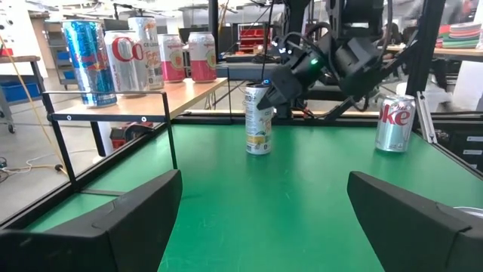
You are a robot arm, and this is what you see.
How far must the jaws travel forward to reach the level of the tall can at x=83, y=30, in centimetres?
~30.0 centimetres
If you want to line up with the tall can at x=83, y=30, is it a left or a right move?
left
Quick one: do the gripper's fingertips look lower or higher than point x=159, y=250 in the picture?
higher
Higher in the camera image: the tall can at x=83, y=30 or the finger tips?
the tall can at x=83, y=30
